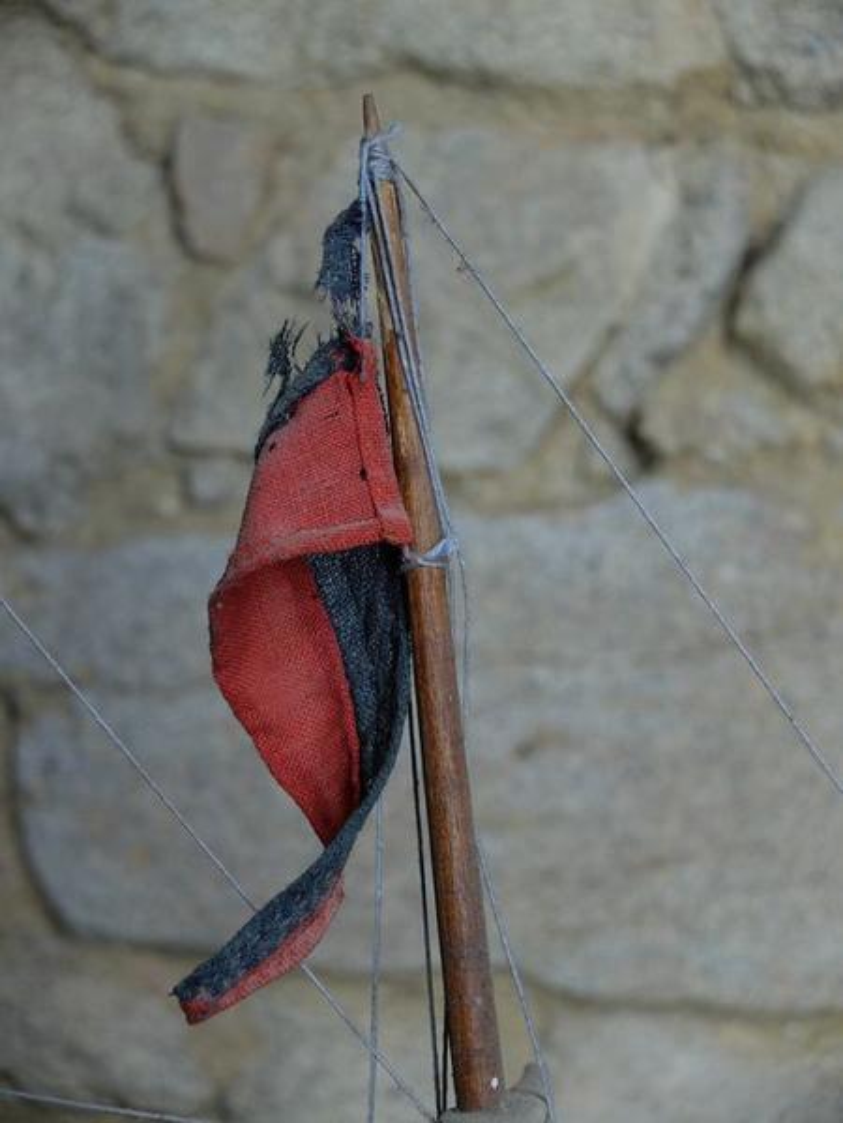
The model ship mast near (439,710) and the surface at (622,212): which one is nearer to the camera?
the model ship mast near (439,710)
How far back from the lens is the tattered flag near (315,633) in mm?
464 millimeters
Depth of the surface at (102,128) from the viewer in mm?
587 millimeters
